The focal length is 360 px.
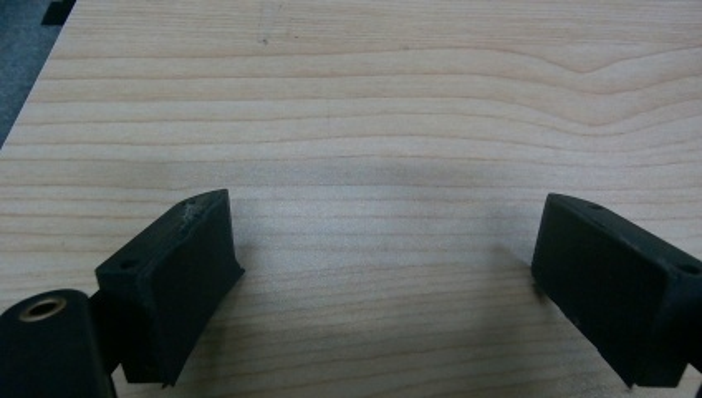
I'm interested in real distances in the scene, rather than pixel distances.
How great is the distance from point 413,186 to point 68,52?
14.0 centimetres

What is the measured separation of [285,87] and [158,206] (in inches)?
2.33

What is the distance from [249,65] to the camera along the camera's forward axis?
0.13 meters

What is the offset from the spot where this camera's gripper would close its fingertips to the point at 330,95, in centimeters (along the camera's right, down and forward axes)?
(-1.7, -4.4, 1.5)

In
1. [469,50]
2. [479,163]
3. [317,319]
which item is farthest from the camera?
[469,50]

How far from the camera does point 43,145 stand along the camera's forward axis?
0.387 ft

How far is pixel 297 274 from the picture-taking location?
3.93 inches

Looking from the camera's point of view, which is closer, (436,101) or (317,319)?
(317,319)

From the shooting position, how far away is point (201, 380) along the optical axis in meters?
0.09

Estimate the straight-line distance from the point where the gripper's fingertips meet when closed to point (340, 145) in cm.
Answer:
2.9

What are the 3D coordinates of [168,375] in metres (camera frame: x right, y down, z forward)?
(-0.033, 0.032, 0.065)

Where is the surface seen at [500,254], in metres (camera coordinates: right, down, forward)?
(0.043, 0.016, 0.102)

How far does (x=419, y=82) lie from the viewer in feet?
0.43

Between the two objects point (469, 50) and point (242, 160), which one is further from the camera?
point (469, 50)

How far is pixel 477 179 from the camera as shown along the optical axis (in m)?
0.11

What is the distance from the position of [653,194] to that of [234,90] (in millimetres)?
142

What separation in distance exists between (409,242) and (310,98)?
6.2 cm

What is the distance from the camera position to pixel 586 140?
4.72 inches

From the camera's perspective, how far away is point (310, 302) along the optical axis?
9.6 centimetres

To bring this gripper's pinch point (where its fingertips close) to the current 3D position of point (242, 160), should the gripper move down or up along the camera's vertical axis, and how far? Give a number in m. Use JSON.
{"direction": "up", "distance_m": 0.020}

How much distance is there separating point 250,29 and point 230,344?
0.12 m

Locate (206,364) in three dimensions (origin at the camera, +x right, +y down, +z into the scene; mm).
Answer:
(-36, 41, 90)

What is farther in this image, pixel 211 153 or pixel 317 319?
pixel 211 153

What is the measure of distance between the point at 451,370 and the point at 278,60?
11.8 cm

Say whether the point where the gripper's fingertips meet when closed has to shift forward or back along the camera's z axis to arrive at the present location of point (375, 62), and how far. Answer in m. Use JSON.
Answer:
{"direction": "forward", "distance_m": 0.022}

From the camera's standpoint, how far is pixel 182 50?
138 mm

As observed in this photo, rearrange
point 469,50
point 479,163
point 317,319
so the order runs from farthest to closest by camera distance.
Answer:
point 469,50 > point 479,163 > point 317,319
